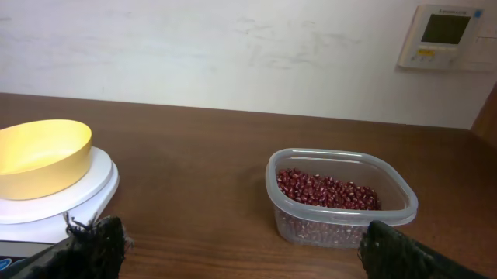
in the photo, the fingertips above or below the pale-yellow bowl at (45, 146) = Below.
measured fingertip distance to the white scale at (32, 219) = 284 mm.
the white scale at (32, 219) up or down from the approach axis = Down.
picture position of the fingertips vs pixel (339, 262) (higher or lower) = Higher.
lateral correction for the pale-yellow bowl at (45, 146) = Left.
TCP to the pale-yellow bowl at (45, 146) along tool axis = 223 mm.
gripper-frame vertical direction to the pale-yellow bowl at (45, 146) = Down.
